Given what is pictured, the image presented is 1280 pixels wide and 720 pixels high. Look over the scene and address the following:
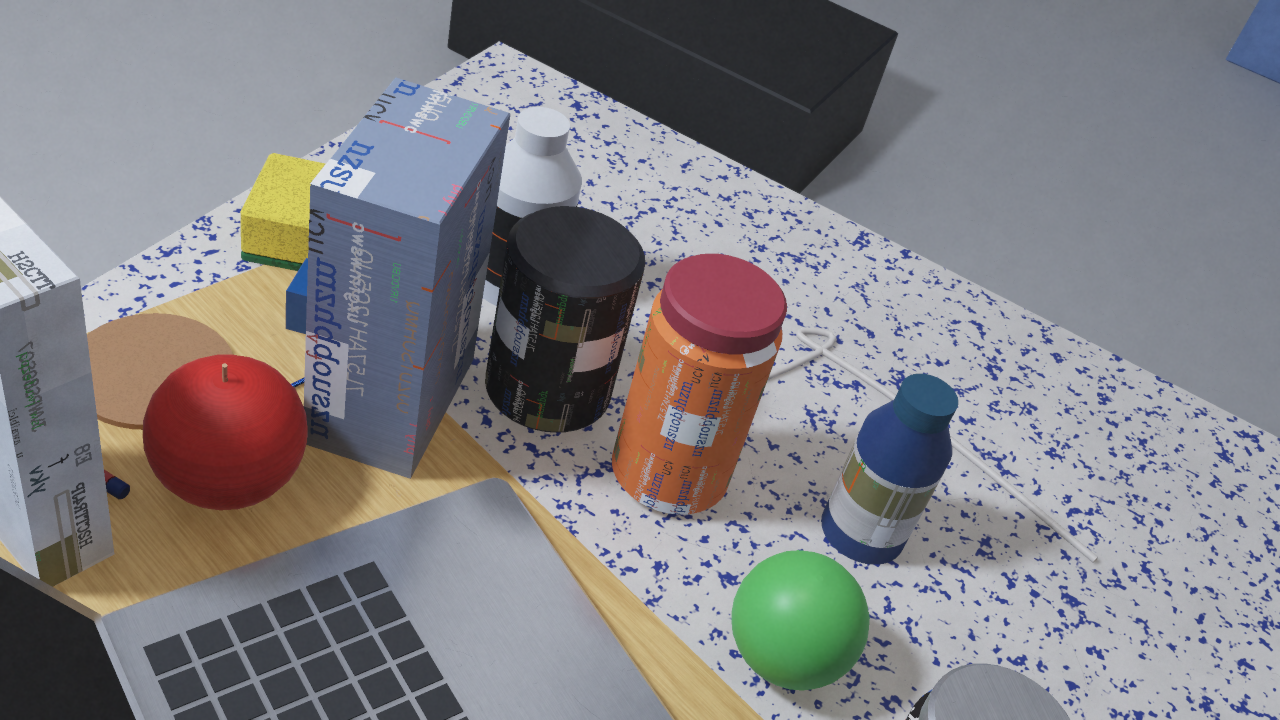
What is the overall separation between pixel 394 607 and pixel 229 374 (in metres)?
0.137

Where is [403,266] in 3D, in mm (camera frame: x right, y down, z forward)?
(-108, -43, 596)

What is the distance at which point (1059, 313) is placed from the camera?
203.9 cm

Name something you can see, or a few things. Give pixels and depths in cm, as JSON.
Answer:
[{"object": "box", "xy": [398, 272], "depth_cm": 59.9}, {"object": "bottle", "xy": [891, 472], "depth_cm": 66.4}]

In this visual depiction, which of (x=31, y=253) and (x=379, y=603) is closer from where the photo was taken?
(x=31, y=253)

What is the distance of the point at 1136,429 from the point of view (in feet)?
2.754

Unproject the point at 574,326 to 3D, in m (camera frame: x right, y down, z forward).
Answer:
(-0.034, -0.017, 0.676)

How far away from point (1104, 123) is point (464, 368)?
2.087 meters

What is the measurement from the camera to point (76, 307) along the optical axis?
51.2 centimetres

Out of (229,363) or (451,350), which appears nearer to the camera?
(229,363)

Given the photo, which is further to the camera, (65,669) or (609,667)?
(609,667)

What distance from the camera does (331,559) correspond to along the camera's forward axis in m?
0.630

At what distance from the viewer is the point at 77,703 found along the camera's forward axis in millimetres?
501

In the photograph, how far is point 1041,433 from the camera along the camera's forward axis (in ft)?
2.685

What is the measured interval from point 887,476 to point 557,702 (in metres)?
0.204

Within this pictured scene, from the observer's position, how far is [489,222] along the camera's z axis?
68.2cm

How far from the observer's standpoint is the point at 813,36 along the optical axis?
210.6 cm

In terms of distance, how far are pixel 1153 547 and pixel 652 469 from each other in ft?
1.019
